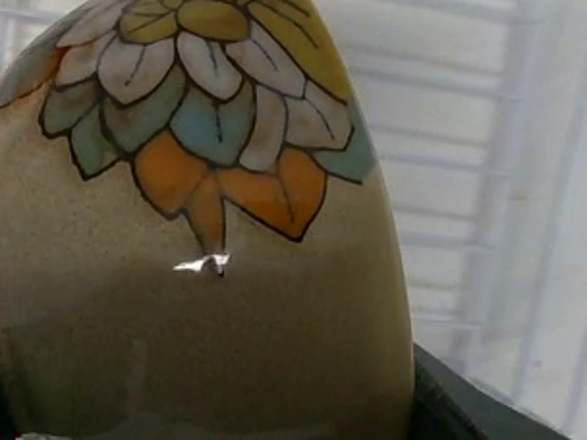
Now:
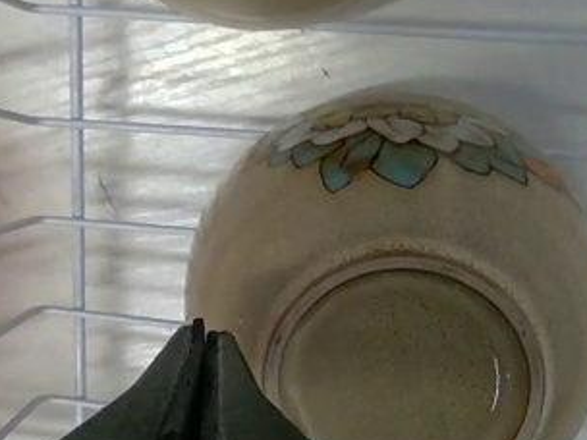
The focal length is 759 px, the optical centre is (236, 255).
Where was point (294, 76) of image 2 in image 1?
hidden
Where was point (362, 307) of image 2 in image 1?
hidden
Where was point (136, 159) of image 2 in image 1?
hidden
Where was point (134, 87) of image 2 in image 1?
out of view
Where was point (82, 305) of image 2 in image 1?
out of view
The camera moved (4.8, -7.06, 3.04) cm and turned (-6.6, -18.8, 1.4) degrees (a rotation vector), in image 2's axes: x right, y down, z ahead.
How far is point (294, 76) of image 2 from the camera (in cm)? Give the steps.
In image 1: hidden, so can't triangulate
Depth by eye ≈ 22.8 cm
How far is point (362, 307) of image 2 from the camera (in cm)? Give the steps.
In image 1: hidden, so can't triangulate
Depth by eye ≈ 15.2 cm
